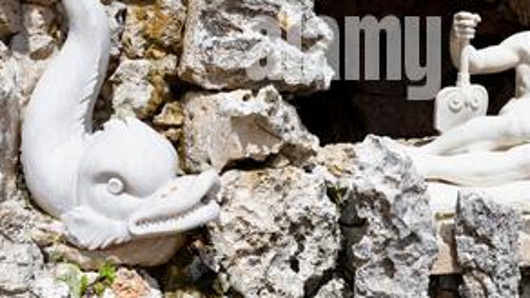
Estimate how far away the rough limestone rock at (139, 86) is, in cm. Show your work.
Opposite edges: (111, 75), (174, 75)
Physical size ≈ 24.4 cm
Size in pixels = 174 - 111 = 63 px
Focal length ≈ 790 px
Depth = focal length * physical size / size in pixels = 790 * 24.4 / 63 = 306.0 cm
